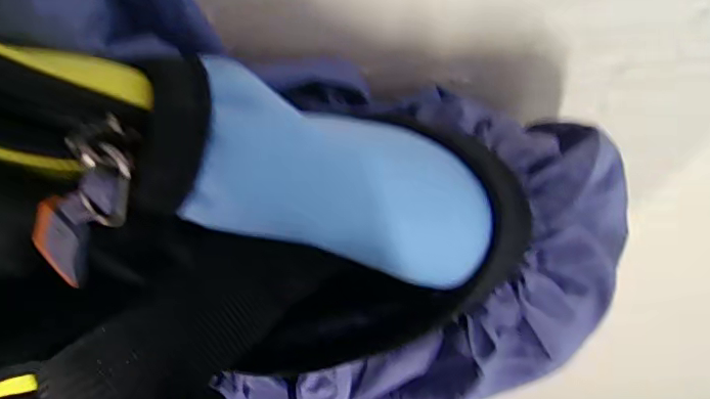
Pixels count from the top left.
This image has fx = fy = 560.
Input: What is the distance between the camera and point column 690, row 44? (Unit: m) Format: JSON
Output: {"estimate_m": 0.162}
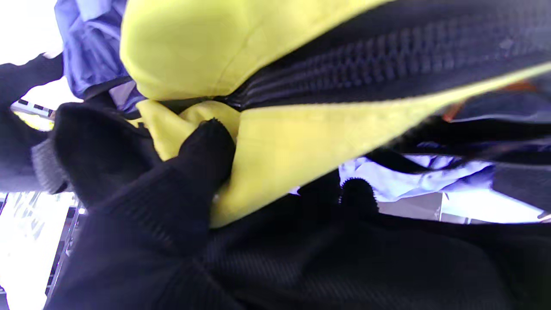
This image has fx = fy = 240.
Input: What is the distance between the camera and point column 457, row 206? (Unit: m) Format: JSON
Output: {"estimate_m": 0.367}
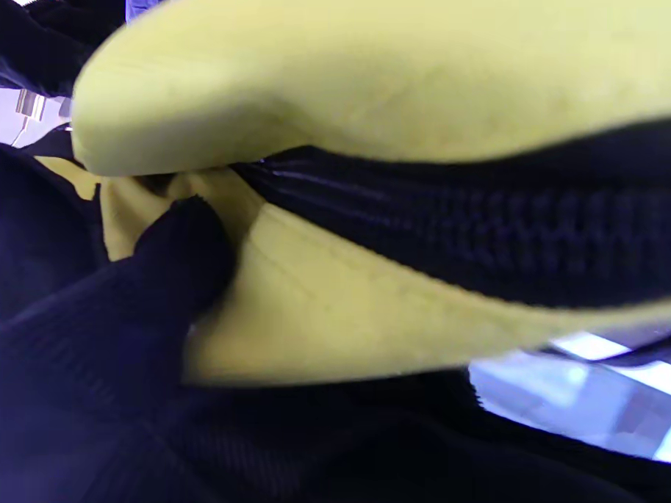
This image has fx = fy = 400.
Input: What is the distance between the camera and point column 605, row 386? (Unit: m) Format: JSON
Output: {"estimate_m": 0.427}
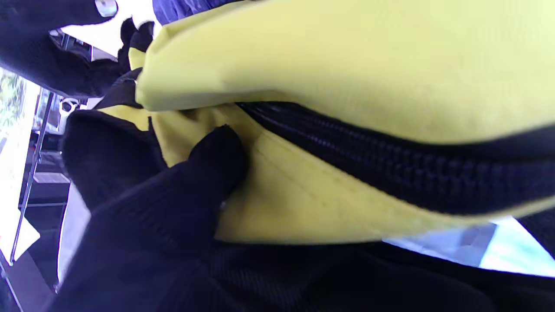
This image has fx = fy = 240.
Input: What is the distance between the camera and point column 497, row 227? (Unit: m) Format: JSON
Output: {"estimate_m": 0.372}
